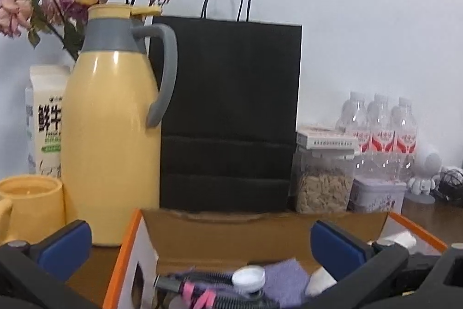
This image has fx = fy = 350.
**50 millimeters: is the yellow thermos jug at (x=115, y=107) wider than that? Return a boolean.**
true

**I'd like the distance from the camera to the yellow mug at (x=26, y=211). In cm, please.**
It's roughly 37 centimeters from the lens.

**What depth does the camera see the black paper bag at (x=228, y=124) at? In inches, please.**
22 inches from the camera.

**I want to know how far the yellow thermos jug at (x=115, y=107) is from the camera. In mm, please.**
That's 406 millimeters.

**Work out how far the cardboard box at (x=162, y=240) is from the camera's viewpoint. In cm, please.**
About 39 centimeters from the camera.

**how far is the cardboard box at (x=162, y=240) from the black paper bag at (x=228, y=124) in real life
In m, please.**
It's about 0.24 meters.

